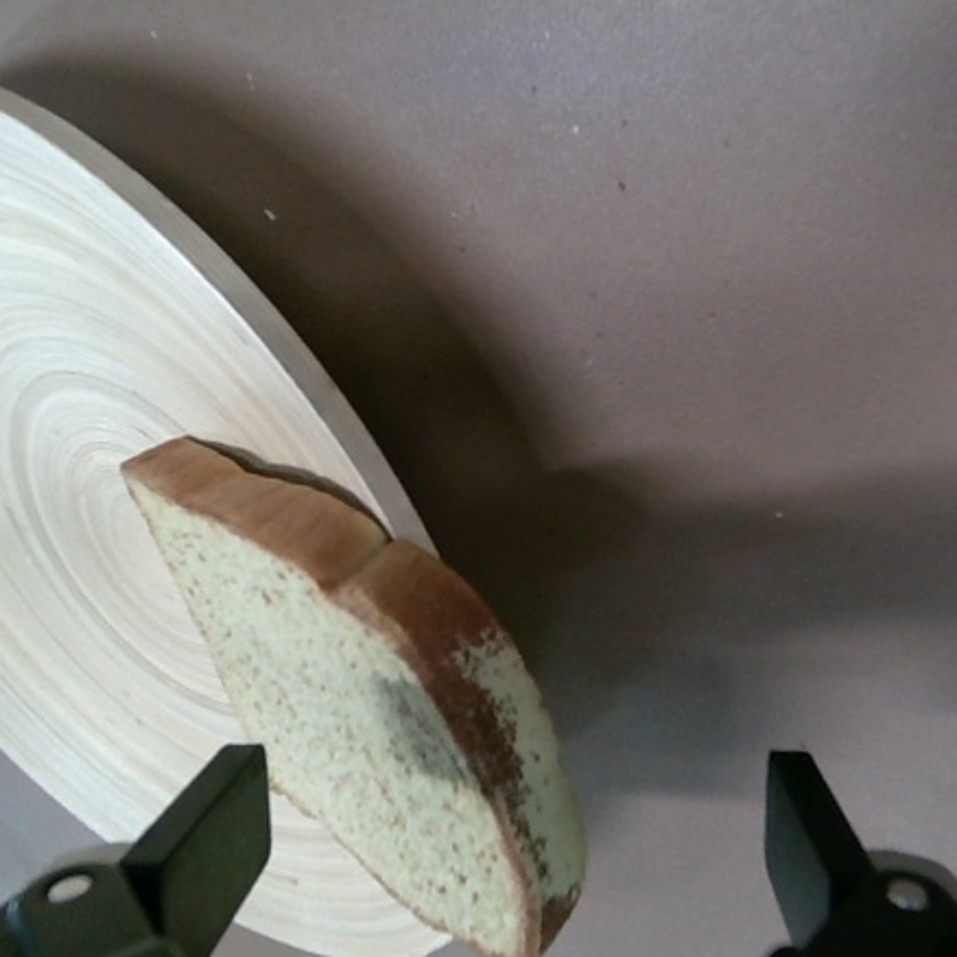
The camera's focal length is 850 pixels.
If the plate @ (29, 481) were pushed sideways toward the image's middle, would it go left or right?
Answer:
Right.
The plate @ (29, 481) gets reached by a sideways scan starting at the image centre if the scan goes which way, left or right?
Answer:
Left.
